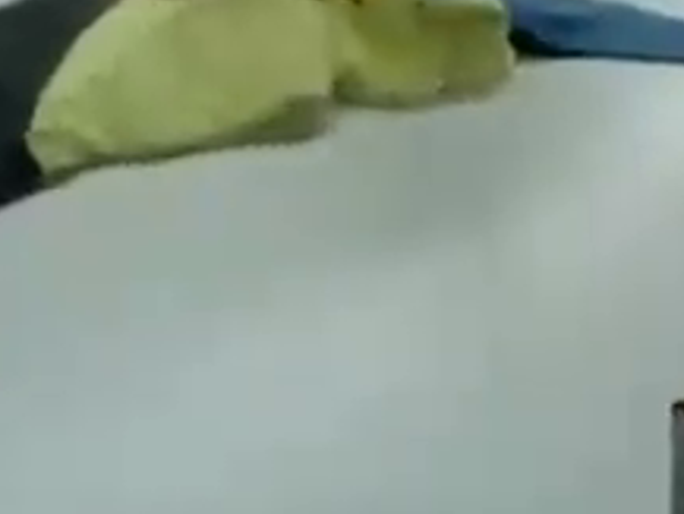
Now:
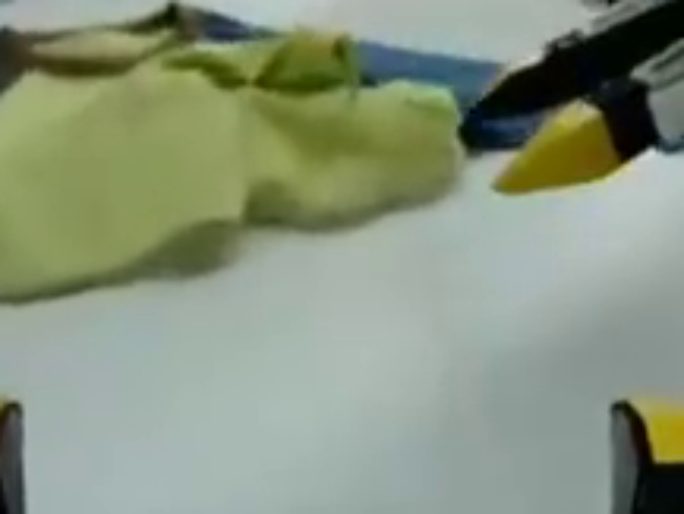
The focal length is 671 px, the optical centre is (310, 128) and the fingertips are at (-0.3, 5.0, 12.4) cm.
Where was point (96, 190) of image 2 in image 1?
[204, 74]
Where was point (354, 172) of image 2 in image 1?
[419, 65]
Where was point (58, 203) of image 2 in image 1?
[172, 84]
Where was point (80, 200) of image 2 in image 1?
[191, 82]
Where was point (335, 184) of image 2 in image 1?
[404, 74]
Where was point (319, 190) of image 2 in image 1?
[391, 79]
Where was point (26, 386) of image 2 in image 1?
[137, 249]
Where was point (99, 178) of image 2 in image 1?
[206, 65]
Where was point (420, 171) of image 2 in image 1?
[477, 66]
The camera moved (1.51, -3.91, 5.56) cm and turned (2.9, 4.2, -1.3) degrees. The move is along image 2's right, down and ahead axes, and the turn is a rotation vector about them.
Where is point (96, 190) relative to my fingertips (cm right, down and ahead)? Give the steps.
In image 1: (204, 74)
Lens distortion: small
Corrected for the turn = (204, 74) rotated by (-2.9, -4.2, 1.3) degrees = (154, 105)
Parallax in y = 105 - 190 = -85 px
Pixels from centre = 105 - 128 = -23 px
Depth = (focal length * move down - pixels from centre * move ahead) / parallax = (671 * (-3.91) - (-23) * 5.56) / (-85) = (-2623.61 - (-127.88)) / (-85) = -2495.73 / (-85) = 29.4 cm
Right of the camera ≈ -9.7 cm
Down from the camera ≈ 2.8 cm
From the fingertips = (right, down, depth) - fingertips = (-9.7, 2.8, 29.4) - (-0.3, 5.0, 12.4) = (-9.4, -2.2, 17.0) cm
Between the fingers? no
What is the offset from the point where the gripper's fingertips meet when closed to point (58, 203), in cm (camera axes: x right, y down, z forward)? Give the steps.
In image 1: (172, 84)
Lens distortion: significant, but it mostly cancels in the depth
Corrected for the turn = (172, 84) rotated by (-2.9, -4.2, 1.3) degrees = (121, 114)
Parallax in y = 114 - 203 = -89 px
Pixels from centre = 114 - 128 = -14 px
Depth = (focal length * move down - pixels from centre * move ahead) / parallax = (671 * (-3.91) - (-14) * 5.56) / (-89) = (-2623.61 - (-77.84)) / (-89) = -2545.77 / (-89) = 28.6 cm
Right of the camera ≈ -11.3 cm
Down from the camera ≈ 3.3 cm
From the fingertips = (right, down, depth) - fingertips = (-11.3, 3.3, 28.6) - (-0.3, 5.0, 12.4) = (-11.0, -1.7, 16.2) cm
Between the fingers? no
